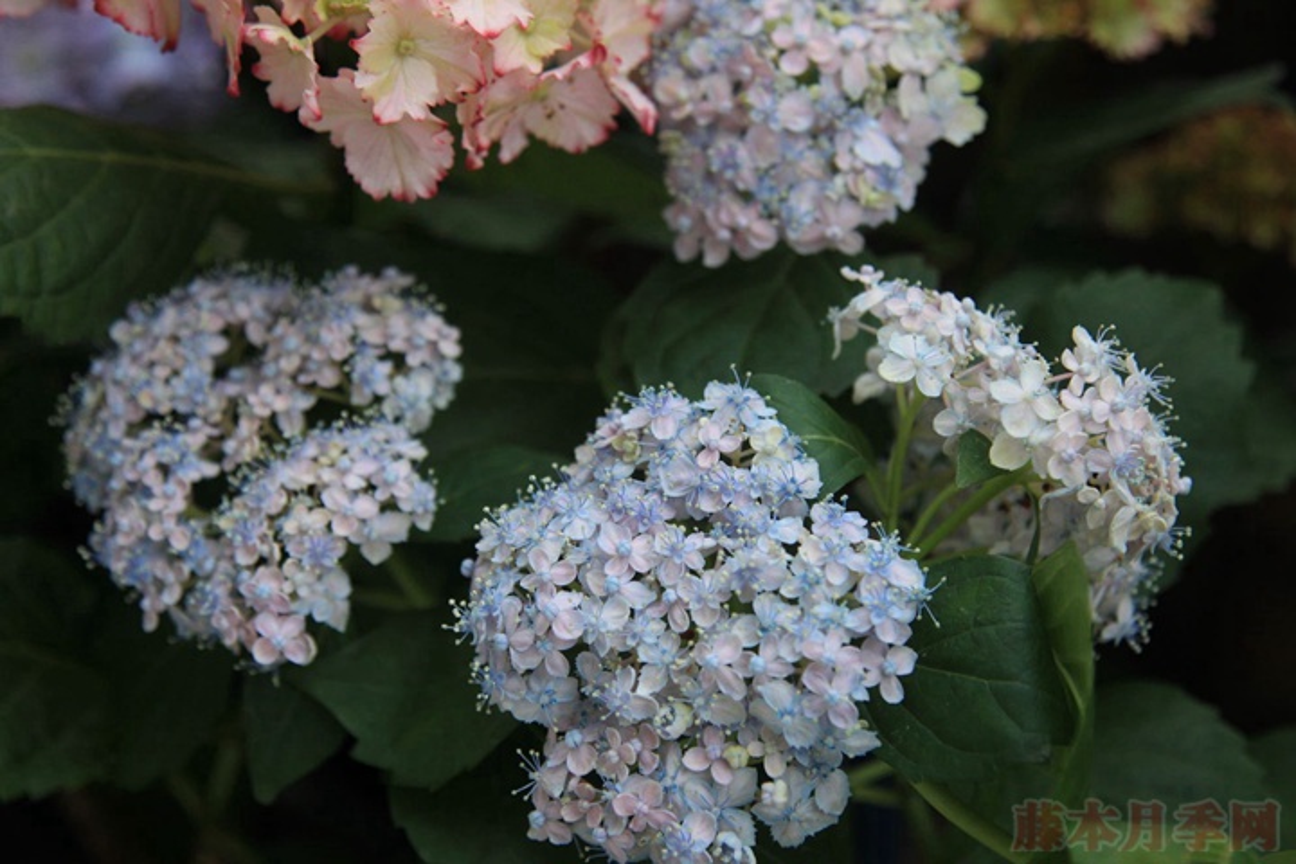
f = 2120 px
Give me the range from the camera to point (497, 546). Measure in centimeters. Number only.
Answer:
59.7
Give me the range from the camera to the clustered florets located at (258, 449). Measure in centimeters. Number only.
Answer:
65.7
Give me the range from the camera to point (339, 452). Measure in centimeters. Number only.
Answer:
64.6
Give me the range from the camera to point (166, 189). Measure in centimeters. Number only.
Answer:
73.2
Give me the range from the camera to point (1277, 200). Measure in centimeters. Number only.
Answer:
84.5
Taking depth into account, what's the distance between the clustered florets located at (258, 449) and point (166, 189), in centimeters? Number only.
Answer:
12.5
